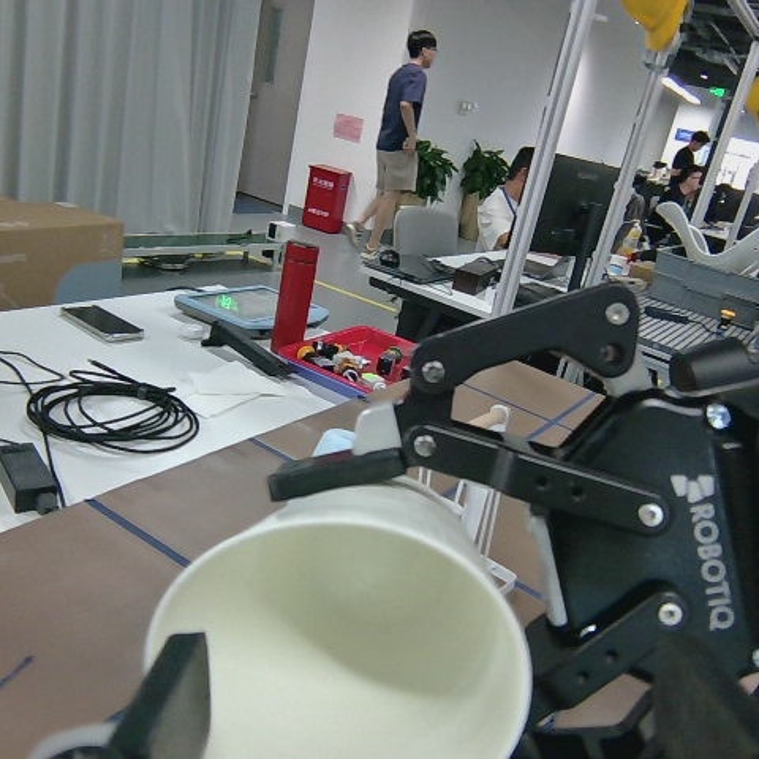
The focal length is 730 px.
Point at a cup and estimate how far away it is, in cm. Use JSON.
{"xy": [356, 623], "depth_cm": 20.0}
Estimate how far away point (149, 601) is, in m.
0.62
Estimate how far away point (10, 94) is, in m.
3.44
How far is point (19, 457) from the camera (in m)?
0.86
